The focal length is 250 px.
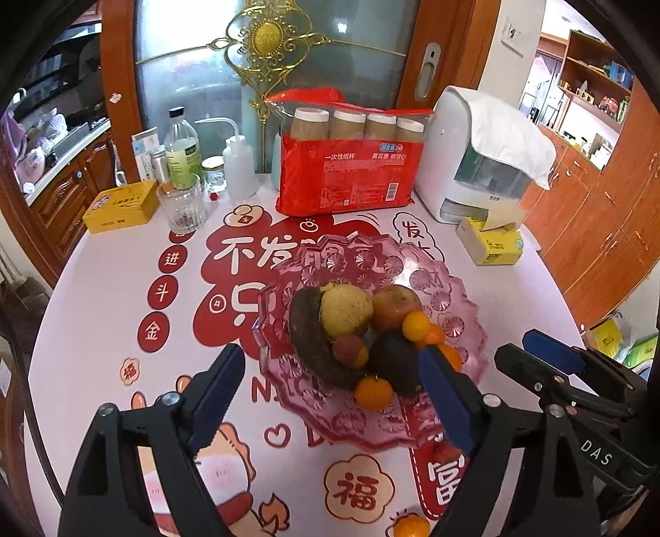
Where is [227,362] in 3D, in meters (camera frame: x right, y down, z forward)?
(-0.042, 0.034, 0.096)

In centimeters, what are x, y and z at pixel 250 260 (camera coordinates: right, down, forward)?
(-12.2, -3.0, 38.4)

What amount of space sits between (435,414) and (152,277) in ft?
1.429

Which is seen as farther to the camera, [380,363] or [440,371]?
[380,363]

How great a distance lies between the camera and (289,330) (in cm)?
26.5

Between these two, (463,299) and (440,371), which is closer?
(440,371)

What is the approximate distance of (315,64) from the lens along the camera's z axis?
0.384 metres

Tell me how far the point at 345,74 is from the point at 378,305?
48.3cm

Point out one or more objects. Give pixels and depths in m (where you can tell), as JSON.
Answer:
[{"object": "pink glass bowl", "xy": [466, 330]}, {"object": "towel", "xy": [509, 131], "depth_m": 0.321}, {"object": "yellow tin", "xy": [121, 204], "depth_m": 0.371}, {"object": "orange", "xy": [410, 528]}, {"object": "pear", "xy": [345, 310], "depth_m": 0.269}, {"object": "yellow tissue box", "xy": [491, 243], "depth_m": 0.417}]

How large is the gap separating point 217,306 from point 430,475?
35.6 cm

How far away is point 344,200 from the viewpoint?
0.453 meters

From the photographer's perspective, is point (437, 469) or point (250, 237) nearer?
point (437, 469)

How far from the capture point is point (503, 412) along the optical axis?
0.061 meters

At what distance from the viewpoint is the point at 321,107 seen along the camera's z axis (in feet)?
1.091

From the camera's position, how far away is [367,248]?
1.150 ft

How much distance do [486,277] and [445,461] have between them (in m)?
0.348

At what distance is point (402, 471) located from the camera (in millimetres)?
223

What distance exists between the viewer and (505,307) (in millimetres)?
391
